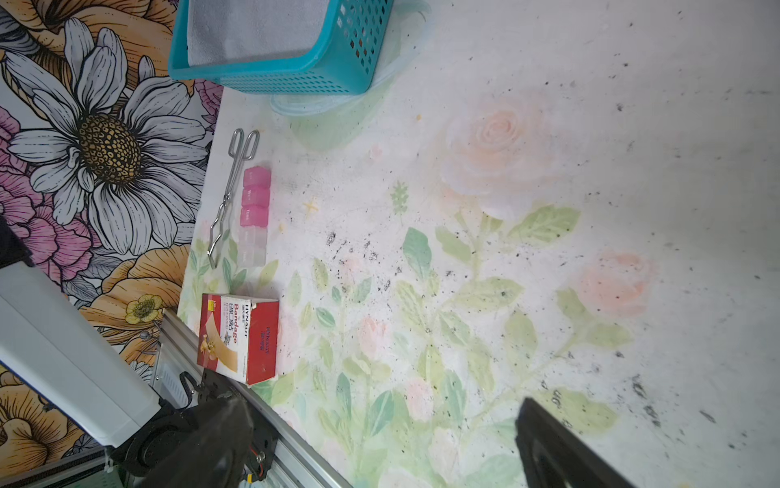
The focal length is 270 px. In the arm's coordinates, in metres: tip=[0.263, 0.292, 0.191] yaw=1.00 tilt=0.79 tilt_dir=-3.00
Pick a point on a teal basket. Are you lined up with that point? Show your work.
Teal basket: at (337, 66)
Spot straight below the gripper: (489, 335)
Offset right in the picture ≈ -0.122 m
Offset up in the picture ≈ 0.248 m
Picture right, in the arm's axes = (cos(yaw), sin(yaw)) = (cos(1.00), sin(1.00)) = (0.540, 0.841)
Picture up, in the arm's axes = (-sin(yaw), cos(yaw)) = (-0.841, 0.540)
Move = offset right × picture right + offset up × picture up = -0.122 × (0.540, 0.841) + 0.248 × (-0.841, 0.540) = (-0.274, 0.031) m
New position = tip + move = (0.263, 0.292) + (-0.274, 0.031) = (-0.011, 0.323) m
Distance to move = √((-0.274)² + 0.031²) = 0.276 m
Lined up (within 0.02 m)? 0.276 ≥ 0.02, so no
